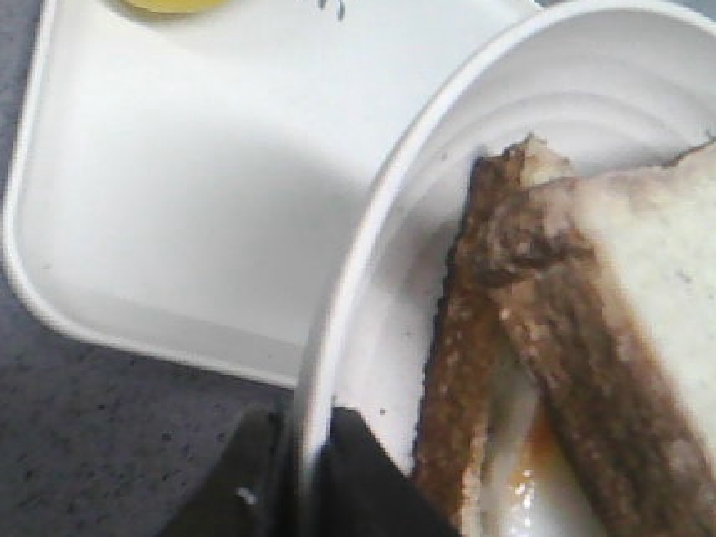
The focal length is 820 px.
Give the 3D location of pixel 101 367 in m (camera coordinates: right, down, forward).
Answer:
(-0.081, 0.031, 0.254)

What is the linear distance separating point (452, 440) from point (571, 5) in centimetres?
8.5

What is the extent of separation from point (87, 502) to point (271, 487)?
167 millimetres

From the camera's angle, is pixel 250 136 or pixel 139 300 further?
pixel 250 136

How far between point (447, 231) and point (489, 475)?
48 mm

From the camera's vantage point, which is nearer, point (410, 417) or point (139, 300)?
point (410, 417)

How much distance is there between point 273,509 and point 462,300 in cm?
7.2

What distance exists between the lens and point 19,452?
22.6cm

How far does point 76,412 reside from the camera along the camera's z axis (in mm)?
242

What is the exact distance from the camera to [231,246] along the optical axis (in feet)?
1.01

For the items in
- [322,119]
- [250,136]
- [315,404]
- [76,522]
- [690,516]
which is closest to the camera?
[315,404]

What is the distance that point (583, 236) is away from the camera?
14.3 cm

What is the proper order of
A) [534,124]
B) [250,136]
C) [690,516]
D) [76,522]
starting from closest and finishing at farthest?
[690,516] → [534,124] → [76,522] → [250,136]

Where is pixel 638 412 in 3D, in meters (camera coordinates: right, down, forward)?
(0.045, 0.023, 0.138)

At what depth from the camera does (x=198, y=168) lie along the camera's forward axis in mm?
307

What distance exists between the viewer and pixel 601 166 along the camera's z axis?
183 mm

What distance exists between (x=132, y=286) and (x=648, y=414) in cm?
18.1

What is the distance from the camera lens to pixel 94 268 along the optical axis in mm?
263

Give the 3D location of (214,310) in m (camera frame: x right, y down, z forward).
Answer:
(-0.051, 0.015, 0.292)

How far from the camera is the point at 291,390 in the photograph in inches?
12.06

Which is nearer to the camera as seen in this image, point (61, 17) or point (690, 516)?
point (690, 516)

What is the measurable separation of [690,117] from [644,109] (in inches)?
0.40

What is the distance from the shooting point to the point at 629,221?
0.15m
